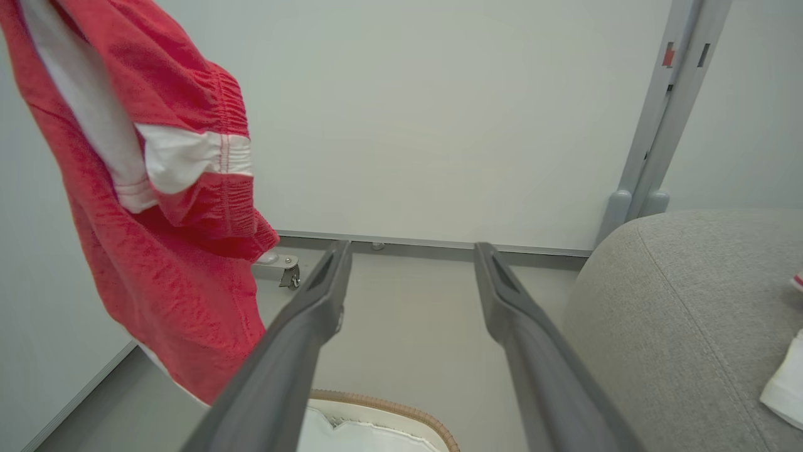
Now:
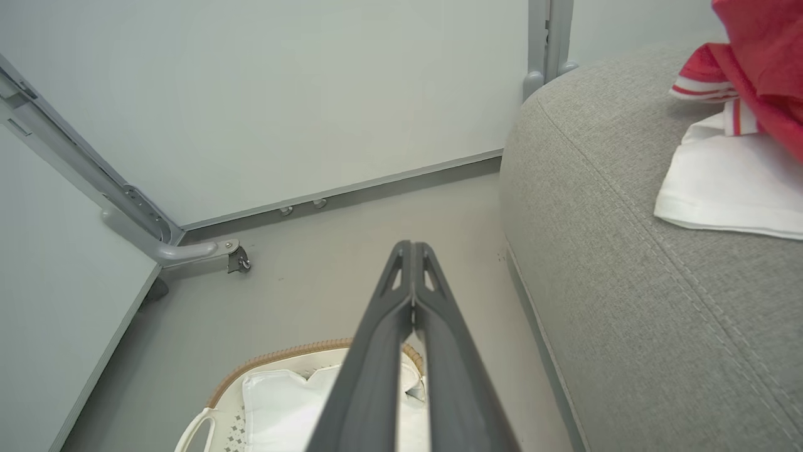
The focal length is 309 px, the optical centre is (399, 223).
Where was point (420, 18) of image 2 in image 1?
[529, 118]
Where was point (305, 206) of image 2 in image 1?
[363, 245]
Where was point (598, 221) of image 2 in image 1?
[694, 383]
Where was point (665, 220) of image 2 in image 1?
[772, 410]
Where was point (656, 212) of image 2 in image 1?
[763, 398]
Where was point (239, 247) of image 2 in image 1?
[296, 265]
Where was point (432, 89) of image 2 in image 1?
[520, 179]
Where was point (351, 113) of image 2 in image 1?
[438, 179]
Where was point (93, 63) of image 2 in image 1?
[238, 77]
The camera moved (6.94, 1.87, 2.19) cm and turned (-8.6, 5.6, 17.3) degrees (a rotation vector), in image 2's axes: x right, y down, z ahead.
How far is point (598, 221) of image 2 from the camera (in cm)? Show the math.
Match in image 1: (694, 383)
Lens distortion: too large to triangulate
Estimated depth ~ 23.1 cm
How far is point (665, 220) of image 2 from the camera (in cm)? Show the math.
Match in image 1: (772, 410)
Lens distortion: too large to triangulate
Estimated depth ~ 18.8 cm
